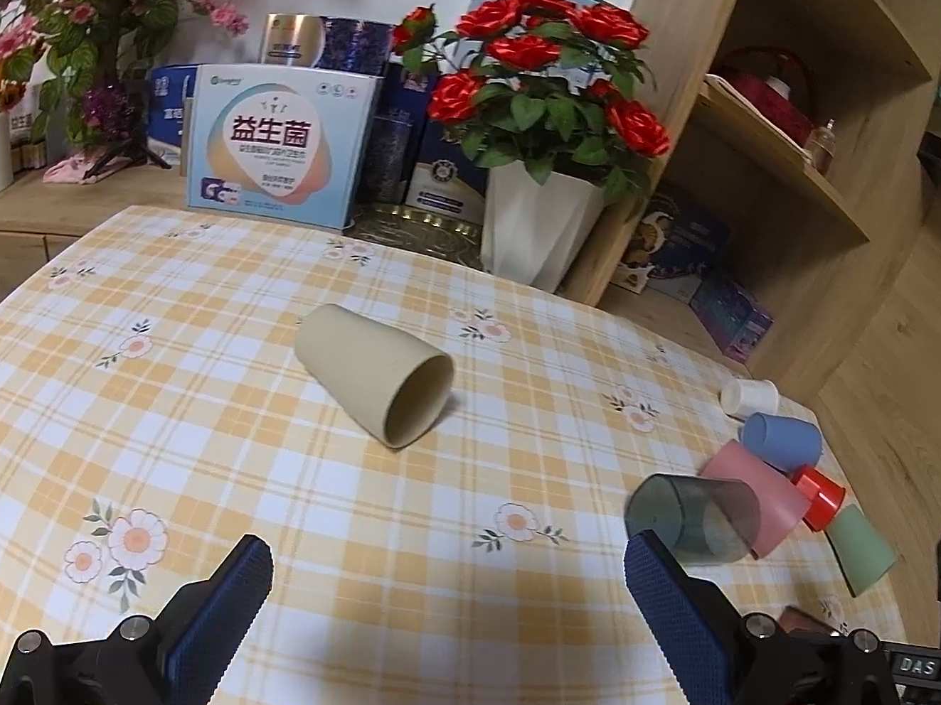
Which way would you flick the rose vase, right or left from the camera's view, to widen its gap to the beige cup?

Right.

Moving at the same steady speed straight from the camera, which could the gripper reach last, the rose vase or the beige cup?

The rose vase.

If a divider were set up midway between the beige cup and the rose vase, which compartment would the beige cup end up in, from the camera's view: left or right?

Left.

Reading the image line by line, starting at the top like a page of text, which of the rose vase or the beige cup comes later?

The beige cup.

